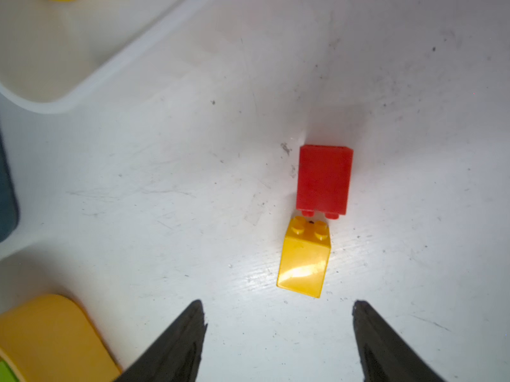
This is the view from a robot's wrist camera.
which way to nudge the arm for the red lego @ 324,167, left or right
Right
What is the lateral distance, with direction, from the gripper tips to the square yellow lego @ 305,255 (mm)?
21 mm right
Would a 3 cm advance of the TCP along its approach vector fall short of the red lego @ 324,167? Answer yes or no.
Yes
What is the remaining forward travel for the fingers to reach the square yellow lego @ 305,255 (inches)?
~1.9 in
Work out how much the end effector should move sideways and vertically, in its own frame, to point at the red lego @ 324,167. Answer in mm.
31 mm right, 40 mm up
